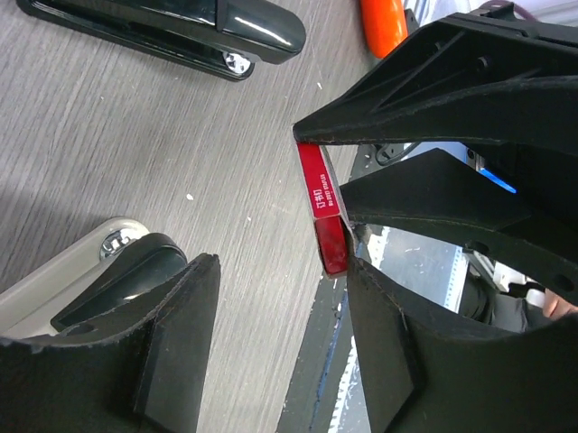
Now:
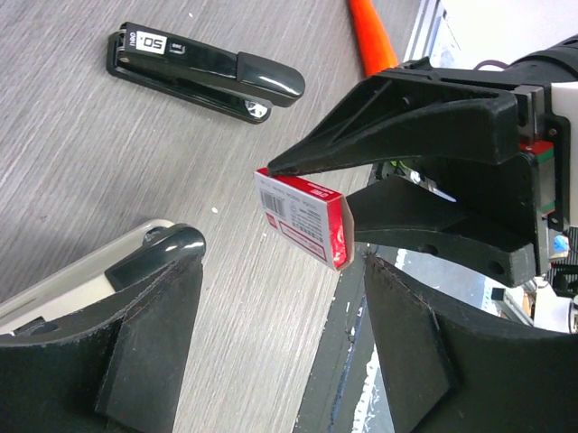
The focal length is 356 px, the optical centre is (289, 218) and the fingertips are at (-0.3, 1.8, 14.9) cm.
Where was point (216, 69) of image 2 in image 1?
[188, 12]
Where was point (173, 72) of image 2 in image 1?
[124, 14]
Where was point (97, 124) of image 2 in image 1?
[15, 93]
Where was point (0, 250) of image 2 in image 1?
out of view
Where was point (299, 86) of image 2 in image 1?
[298, 38]
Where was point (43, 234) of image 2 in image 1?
out of view
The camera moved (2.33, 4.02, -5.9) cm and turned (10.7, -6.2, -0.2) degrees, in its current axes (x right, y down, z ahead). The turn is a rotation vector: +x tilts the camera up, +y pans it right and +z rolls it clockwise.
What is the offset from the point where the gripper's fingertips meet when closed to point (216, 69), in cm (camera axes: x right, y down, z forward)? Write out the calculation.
Match in image 1: (188, 12)
Lens distortion: small
Without the rotation = (188, 12) rotated by (-10.7, 6.2, 0.2) degrees = (236, 96)
Shift in y = 96 − 69 = 27 px
Pixels from centre = 96 − 218 = -122 px
Depth = (focal length × move down − pixels from centre × move ahead) / shift = (356 × 4.02 − (-122) × (-5.9)) / 27 = (1431.12 − 719.8) / 27 = 711.32 / 27 = 26.3 cm
Right of the camera = (x − centre x) × depth / focal length = (216 − 289) × 26.3 / 356 = -5.4 cm
Down from the camera = (y − centre y) × depth / focal length = (69 − 218) × 26.3 / 356 = -11.0 cm
From the fingertips = (right, down, depth) − fingertips = (-5.4, -11.0, 26.3) − (-0.3, 1.8, 14.9) = (-5.1, -12.8, 11.4) cm
Would closing now pinch that exact spot? no
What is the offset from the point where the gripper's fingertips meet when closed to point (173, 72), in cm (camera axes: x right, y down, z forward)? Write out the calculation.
Match in image 1: (124, 14)
Lens distortion: small
Without the rotation = (124, 14) rotated by (-10.7, 6.2, 0.2) degrees = (180, 100)
Shift in y = 100 − 72 = 28 px
Pixels from centre = 100 − 218 = -118 px
Depth = (focal length × move down − pixels from centre × move ahead) / shift = (356 × 4.02 − (-118) × (-5.9)) / 28 = (1431.12 − 696.2) / 28 = 734.92 / 28 = 26.2 cm
Right of the camera = (x − centre x) × depth / focal length = (173 − 289) × 26.2 / 356 = -8.5 cm
Down from the camera = (y − centre y) × depth / focal length = (72 − 218) × 26.2 / 356 = -10.7 cm
From the fingertips = (right, down, depth) − fingertips = (-8.5, -10.7, 26.2) − (-0.3, 1.8, 14.9) = (-8.2, -12.5, 11.3) cm
Would closing now pinch that exact spot? no
